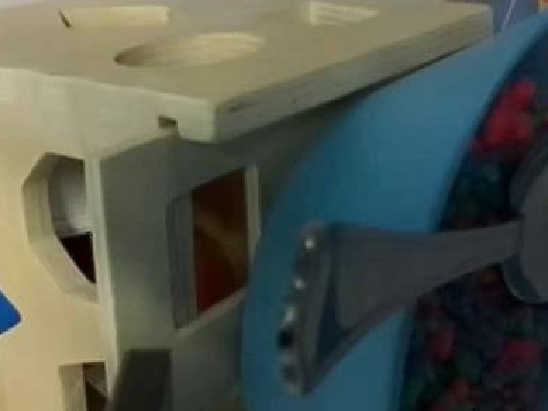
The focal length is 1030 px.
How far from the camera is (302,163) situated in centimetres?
25.3

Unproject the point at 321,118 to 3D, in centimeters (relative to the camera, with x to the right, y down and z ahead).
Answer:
(1.2, -2.2, 26.3)

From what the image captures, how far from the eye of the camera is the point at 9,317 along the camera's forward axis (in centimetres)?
30.9

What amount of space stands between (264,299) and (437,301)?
41 mm

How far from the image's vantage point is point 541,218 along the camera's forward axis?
0.269 metres

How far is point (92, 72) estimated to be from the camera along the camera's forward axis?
0.246m

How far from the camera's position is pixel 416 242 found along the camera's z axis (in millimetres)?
178

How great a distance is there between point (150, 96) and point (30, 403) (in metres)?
0.110

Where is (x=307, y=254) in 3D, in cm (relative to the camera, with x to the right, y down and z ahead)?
(0.4, 0.6, 13.5)

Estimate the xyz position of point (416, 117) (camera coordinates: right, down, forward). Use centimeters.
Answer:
(3.0, -1.9, 22.3)

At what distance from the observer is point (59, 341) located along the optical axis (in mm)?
274

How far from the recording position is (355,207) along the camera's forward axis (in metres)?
0.221

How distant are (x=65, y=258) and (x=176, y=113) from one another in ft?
0.226

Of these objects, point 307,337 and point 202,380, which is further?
point 202,380

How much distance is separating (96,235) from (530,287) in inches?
4.76

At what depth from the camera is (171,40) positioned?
0.930 ft

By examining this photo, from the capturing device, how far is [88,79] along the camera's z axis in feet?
0.786

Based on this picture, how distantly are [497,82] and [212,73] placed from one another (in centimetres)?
6.8

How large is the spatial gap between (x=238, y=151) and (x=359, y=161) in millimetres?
31
